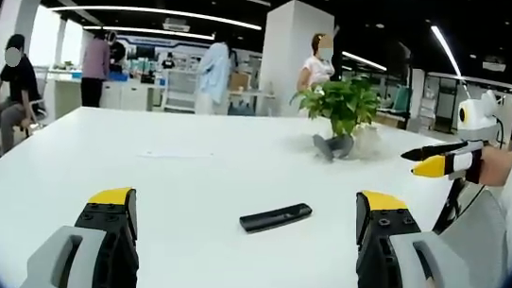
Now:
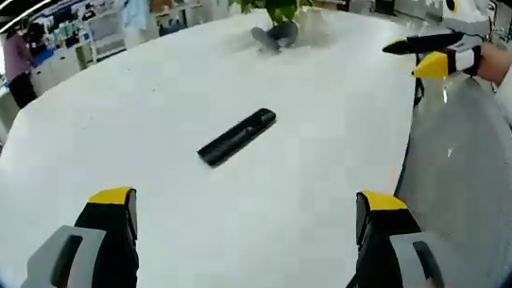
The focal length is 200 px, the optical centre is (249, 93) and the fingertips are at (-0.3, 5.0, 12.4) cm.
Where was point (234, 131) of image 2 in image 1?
[274, 213]
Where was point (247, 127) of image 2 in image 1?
[286, 213]
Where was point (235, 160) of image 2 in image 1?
[268, 235]
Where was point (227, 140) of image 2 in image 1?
[266, 217]
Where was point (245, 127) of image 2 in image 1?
[284, 213]
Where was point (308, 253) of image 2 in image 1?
out of view
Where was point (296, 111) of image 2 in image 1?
[332, 213]
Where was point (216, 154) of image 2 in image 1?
[255, 224]
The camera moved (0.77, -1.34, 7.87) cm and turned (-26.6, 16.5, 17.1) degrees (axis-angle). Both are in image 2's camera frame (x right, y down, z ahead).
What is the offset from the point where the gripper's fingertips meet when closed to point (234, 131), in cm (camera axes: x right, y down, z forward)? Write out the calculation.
Match in image 1: (274, 213)
Lens distortion: too large to triangulate
Estimated depth ~ 32.7 cm
Right of the camera = (x - centre x) * depth / focal length = (234 - 249) * 32.7 / 200 = -2.5 cm
Down from the camera = (y - centre y) * depth / focal length = (131 - 93) * 32.7 / 200 = 6.2 cm
From the fingertips = (right, down, depth) - fingertips = (-2.5, 6.2, 32.7) - (-0.3, 5.0, 12.4) = (-2.2, 1.2, 20.3) cm
Would the fingertips close on that exact spot? no
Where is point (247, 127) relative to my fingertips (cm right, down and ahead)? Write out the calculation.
Match in image 1: (286, 213)
Lens distortion: too large to triangulate
Estimated depth ~ 33.4 cm
Right of the camera = (x - centre x) * depth / focal length = (247 - 249) * 33.4 / 200 = -0.3 cm
Down from the camera = (y - centre y) * depth / focal length = (127 - 93) * 33.4 / 200 = 5.7 cm
From the fingertips = (right, down, depth) - fingertips = (-0.3, 5.7, 33.4) - (-0.3, 5.0, 12.4) = (0.0, 0.7, 21.0) cm
Would the fingertips close on that exact spot? no
